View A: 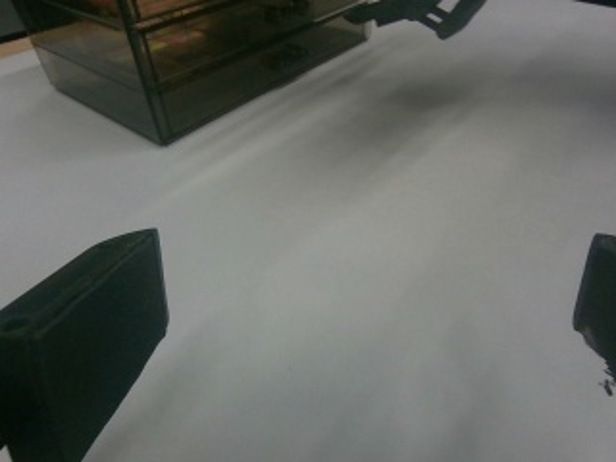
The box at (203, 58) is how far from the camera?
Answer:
roughly 25.4 cm
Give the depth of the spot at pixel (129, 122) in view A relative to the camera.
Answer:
roughly 26.8 cm
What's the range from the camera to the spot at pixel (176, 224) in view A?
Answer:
roughly 21.1 cm
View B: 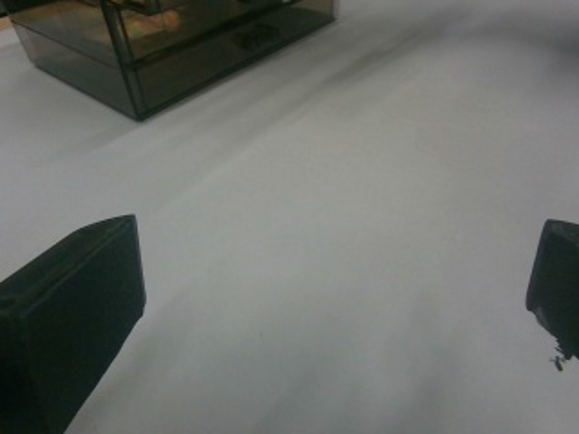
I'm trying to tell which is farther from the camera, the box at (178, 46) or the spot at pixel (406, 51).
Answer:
the spot at pixel (406, 51)
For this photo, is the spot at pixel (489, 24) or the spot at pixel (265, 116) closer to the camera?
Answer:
the spot at pixel (265, 116)
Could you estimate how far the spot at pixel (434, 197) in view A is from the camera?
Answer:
roughly 22.3 cm
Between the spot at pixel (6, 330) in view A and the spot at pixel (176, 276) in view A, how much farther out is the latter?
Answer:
roughly 12.8 cm
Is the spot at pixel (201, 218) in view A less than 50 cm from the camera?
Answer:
yes
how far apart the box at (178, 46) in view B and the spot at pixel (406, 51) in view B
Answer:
roughly 19.3 cm
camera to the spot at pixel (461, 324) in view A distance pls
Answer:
roughly 16.6 cm
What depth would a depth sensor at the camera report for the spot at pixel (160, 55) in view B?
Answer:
roughly 24.0 cm
